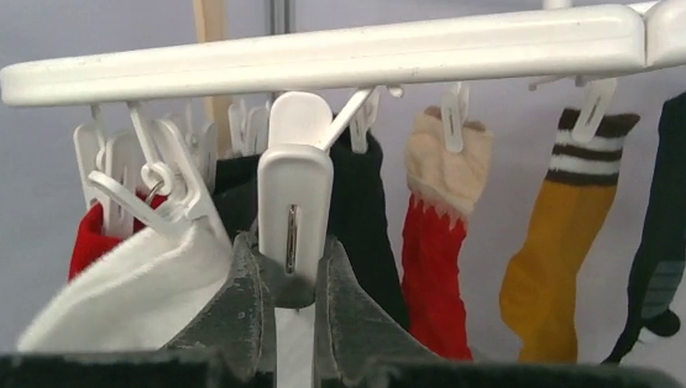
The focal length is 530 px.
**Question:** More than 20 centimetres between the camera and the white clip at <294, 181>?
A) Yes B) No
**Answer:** B) No

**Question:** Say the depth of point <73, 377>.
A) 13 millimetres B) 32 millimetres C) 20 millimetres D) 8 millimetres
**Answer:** B) 32 millimetres

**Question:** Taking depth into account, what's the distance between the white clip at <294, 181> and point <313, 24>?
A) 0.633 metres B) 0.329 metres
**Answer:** A) 0.633 metres

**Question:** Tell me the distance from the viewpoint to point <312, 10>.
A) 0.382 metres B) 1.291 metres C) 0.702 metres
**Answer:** C) 0.702 metres

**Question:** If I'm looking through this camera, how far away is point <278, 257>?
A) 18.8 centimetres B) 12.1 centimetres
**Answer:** B) 12.1 centimetres

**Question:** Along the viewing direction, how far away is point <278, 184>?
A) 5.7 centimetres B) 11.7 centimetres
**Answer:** B) 11.7 centimetres

